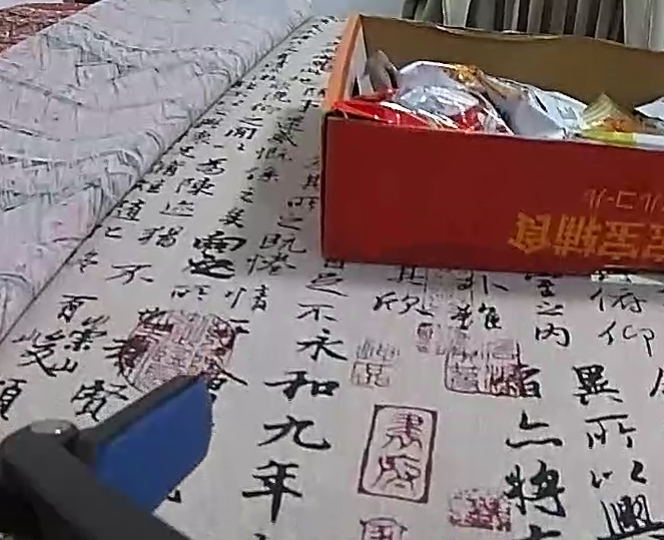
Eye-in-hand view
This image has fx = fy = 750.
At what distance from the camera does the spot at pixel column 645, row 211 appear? 12.4 inches.
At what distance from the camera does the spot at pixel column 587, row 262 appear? 13.1 inches.
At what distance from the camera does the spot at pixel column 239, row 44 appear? 23.2 inches.
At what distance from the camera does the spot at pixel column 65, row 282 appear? 12.6 inches.
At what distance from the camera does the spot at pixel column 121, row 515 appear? 3.1 inches.
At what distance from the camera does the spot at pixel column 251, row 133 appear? 19.0 inches.
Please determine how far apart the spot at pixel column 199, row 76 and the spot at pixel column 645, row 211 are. 12.9 inches.
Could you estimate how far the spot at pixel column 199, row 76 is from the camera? 20.2 inches.
